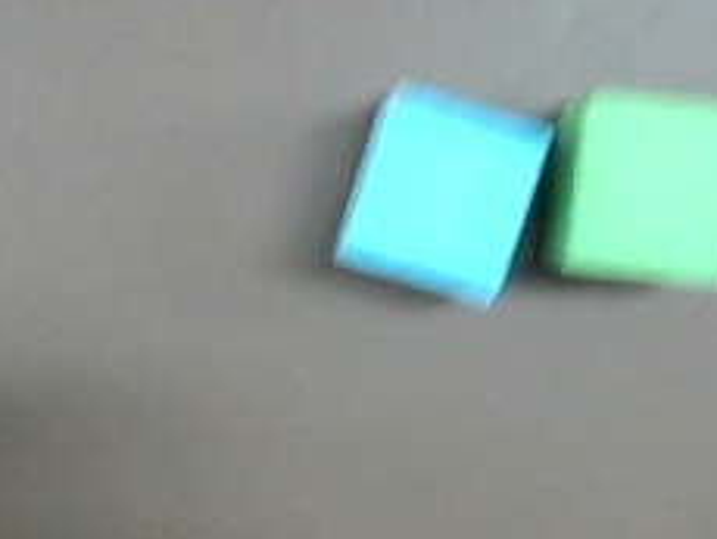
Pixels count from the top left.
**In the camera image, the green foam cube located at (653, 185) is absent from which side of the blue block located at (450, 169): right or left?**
left

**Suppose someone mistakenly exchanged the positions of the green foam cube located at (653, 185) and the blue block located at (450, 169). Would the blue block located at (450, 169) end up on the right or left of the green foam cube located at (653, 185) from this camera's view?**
right

